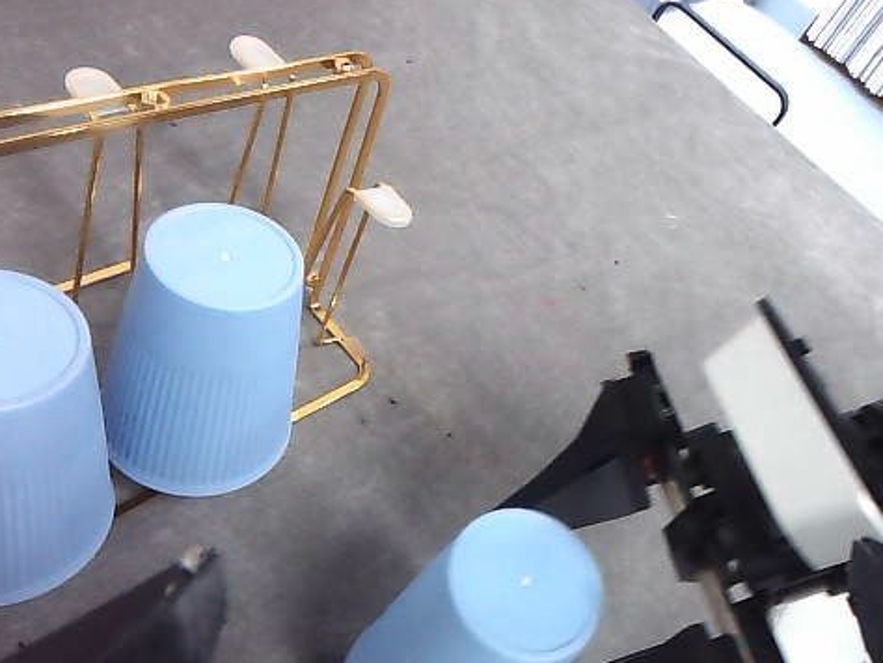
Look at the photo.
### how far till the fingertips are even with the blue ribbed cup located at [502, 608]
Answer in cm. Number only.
12.9

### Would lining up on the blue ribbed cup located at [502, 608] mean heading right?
no

